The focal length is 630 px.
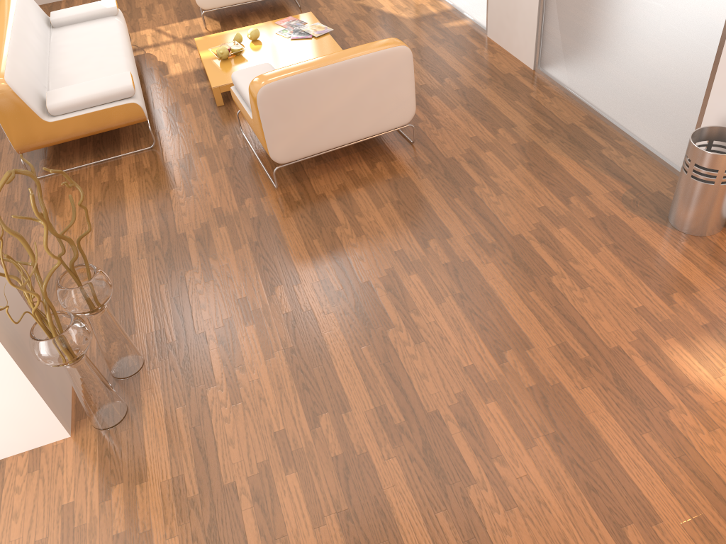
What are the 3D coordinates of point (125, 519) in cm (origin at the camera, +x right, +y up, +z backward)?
(-84, -88, -222)

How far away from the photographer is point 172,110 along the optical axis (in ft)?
15.0

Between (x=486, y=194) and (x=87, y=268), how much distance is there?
6.68 ft

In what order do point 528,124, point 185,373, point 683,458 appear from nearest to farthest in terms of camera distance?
point 683,458, point 185,373, point 528,124

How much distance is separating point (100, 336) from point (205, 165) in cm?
167

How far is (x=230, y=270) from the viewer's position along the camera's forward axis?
3167 millimetres

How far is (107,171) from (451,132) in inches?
86.5

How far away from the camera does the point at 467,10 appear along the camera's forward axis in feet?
16.9

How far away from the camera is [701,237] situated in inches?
117

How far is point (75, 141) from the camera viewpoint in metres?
4.36

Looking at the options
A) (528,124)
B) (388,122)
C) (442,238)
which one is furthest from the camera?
(528,124)

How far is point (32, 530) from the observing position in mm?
2232

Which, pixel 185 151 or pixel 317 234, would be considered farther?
pixel 185 151

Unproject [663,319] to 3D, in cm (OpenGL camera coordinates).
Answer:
(126, -20, -263)

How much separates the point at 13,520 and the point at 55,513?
0.15 meters

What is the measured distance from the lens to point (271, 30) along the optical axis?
5.09m

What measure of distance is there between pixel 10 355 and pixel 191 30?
4.33 m

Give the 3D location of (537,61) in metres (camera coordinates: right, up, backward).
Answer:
(1.21, 1.45, -4.35)

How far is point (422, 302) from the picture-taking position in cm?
285

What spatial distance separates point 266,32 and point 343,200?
2.30 m

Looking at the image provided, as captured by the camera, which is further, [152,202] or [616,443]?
[152,202]

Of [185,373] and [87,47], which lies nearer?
[185,373]

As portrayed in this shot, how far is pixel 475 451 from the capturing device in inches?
89.5
